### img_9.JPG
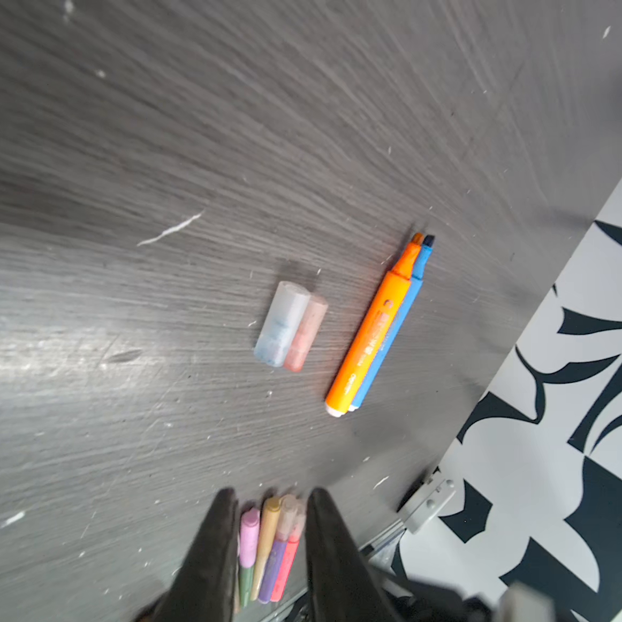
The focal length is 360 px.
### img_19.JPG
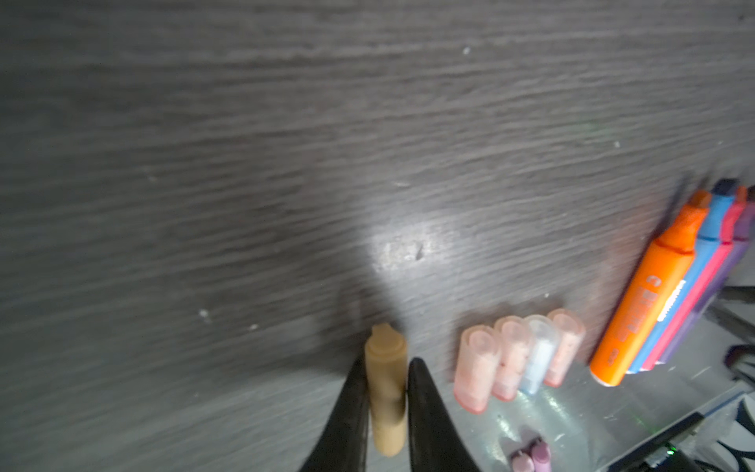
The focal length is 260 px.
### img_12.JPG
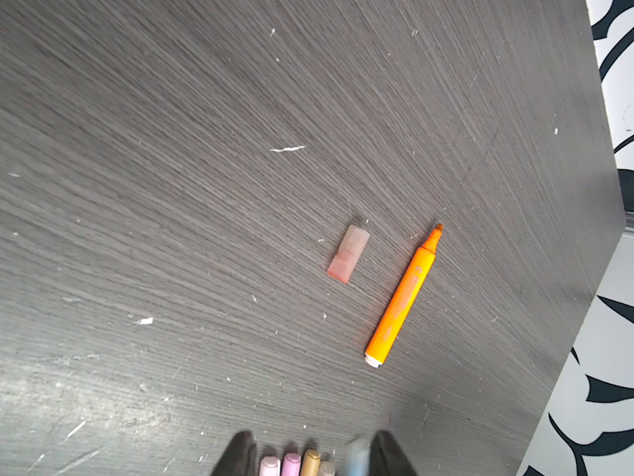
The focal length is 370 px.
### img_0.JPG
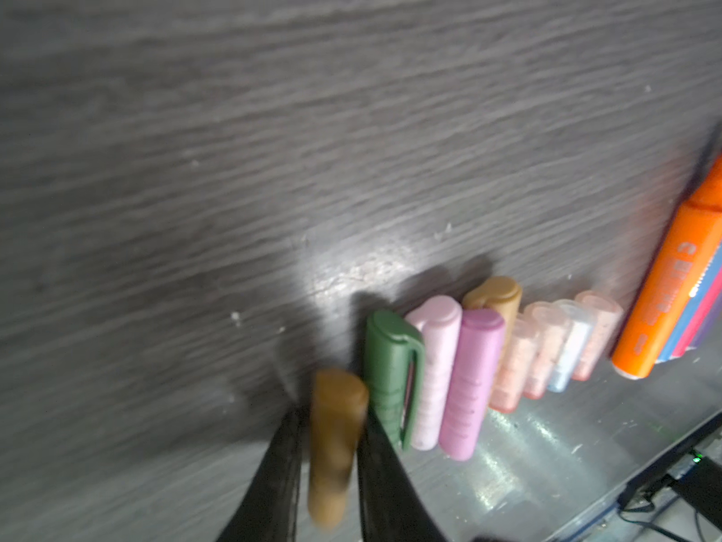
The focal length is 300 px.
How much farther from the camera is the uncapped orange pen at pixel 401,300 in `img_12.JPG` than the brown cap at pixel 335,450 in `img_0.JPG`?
212 mm
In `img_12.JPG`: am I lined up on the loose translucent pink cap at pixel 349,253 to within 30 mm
no
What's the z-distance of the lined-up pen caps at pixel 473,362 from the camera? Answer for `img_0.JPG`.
92 mm
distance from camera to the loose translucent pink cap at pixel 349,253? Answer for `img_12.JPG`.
248 mm
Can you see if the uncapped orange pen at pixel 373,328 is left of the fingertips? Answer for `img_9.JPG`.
no
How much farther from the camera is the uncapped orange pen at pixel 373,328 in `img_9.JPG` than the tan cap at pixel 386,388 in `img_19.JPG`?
144 mm
